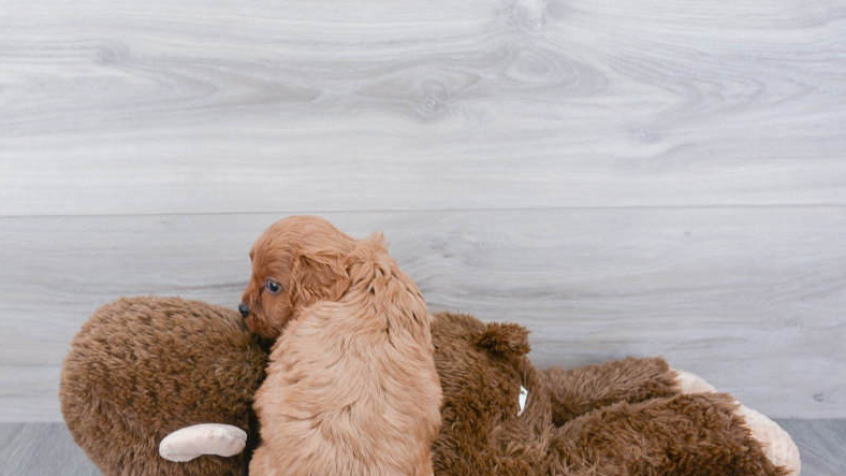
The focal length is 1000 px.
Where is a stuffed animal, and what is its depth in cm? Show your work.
Position in the image: (479, 453)
Opposite edges: (66, 416), (796, 453)
Size in pixels = √((796 − 66)² + (453 − 416)²) = 731 px
Actual size ≈ 48.7 cm
Depth = focal length × actual size / size in pixels = 1000 × 48.7 / 731 = 66.6 cm
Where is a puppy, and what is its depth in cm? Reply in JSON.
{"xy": [344, 407], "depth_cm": 59.0}
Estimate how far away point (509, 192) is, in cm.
74.5
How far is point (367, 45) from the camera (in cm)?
71.5
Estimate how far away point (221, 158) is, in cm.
74.2
